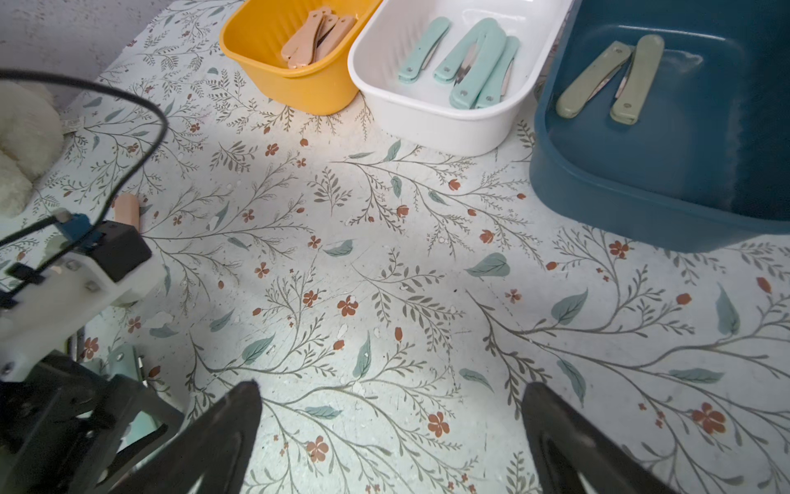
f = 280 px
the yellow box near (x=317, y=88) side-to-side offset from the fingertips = left by 0.078 m
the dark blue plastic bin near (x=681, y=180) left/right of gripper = right
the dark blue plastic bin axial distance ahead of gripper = 0.161 m
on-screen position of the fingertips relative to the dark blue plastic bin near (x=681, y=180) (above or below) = below
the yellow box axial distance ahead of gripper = 0.254 m
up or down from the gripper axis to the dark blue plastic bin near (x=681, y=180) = up
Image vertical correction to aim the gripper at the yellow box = up
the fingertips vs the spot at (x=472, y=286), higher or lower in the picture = lower
